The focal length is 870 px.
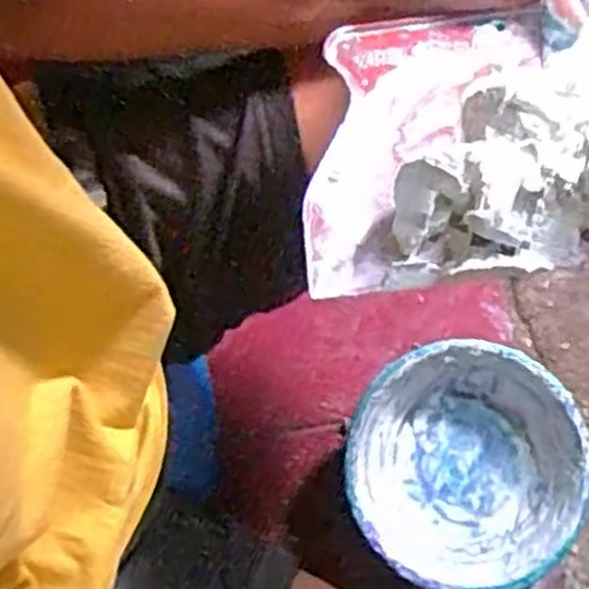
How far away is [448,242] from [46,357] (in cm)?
19.5

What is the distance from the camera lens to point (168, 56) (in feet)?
1.607

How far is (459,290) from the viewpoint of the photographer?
0.808m

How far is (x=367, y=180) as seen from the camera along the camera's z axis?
0.418 metres

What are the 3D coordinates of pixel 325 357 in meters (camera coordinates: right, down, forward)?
(0.030, 0.059, 0.814)

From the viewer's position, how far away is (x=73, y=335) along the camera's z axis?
415 millimetres

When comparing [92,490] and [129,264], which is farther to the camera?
[92,490]

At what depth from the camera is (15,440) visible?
0.370 m

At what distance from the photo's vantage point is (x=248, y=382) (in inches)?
32.17

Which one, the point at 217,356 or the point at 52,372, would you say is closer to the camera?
the point at 52,372

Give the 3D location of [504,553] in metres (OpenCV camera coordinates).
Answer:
(0.181, 0.223, 0.739)

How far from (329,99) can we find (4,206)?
218mm

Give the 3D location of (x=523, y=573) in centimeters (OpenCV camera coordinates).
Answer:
(18.6, 22.7, 69.7)

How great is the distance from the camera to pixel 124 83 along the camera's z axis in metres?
0.493

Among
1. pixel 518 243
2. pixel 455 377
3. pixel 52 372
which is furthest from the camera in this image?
pixel 455 377

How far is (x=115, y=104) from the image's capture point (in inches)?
19.53

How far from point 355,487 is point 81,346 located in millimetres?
355

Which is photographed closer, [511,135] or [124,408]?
[511,135]

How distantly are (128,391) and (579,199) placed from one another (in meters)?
0.244

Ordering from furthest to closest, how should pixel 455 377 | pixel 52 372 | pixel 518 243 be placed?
1. pixel 455 377
2. pixel 52 372
3. pixel 518 243

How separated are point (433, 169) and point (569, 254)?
0.074m

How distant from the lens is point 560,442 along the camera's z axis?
28.50 inches

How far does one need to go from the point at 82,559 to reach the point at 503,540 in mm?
425
